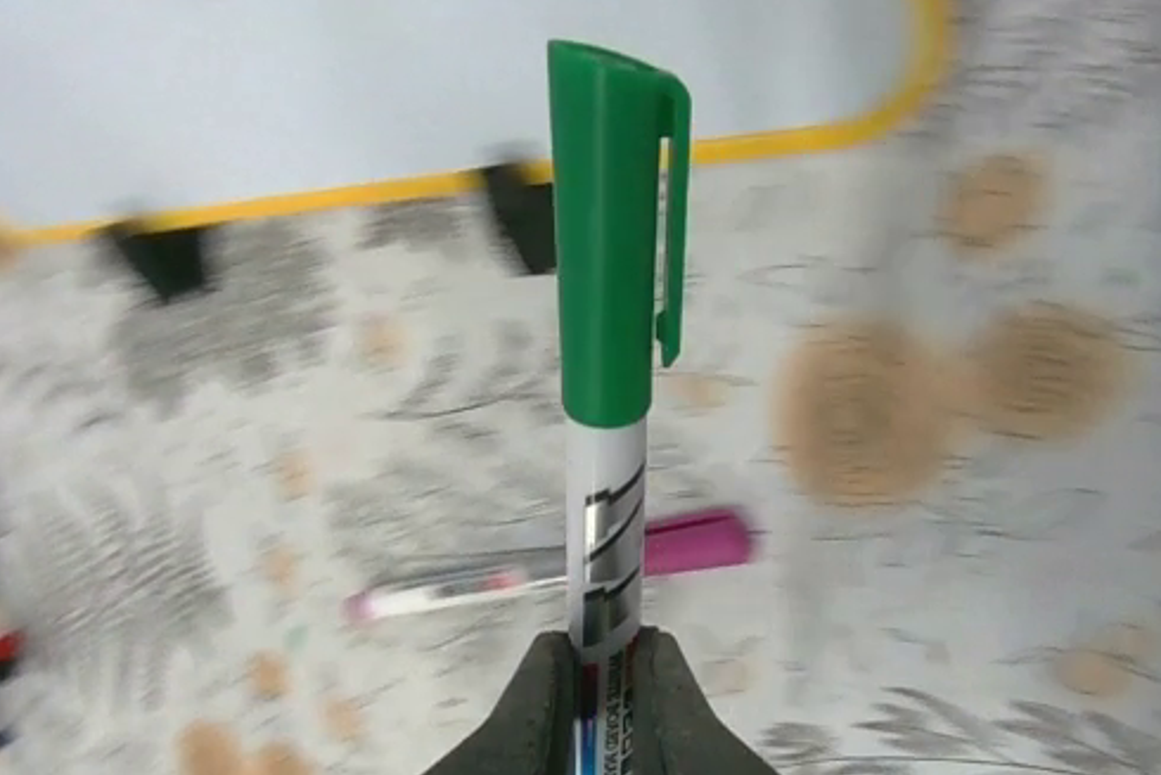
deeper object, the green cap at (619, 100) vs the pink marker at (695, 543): The pink marker
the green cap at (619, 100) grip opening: 0.5 inches
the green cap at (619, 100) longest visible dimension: 1.6 inches
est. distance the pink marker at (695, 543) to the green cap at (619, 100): 6.7 inches
